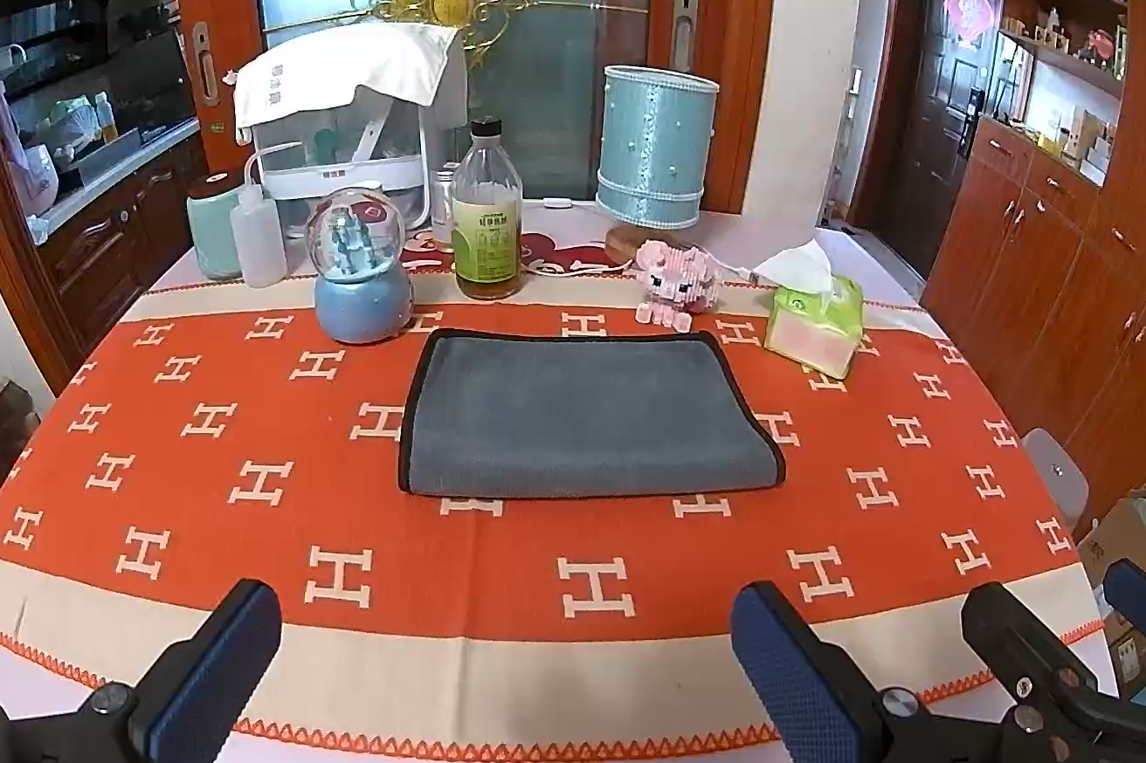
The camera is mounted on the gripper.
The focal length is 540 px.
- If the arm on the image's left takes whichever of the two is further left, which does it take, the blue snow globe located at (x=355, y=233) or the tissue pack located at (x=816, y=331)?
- the blue snow globe
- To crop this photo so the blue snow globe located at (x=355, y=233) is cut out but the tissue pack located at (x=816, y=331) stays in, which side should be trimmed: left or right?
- left
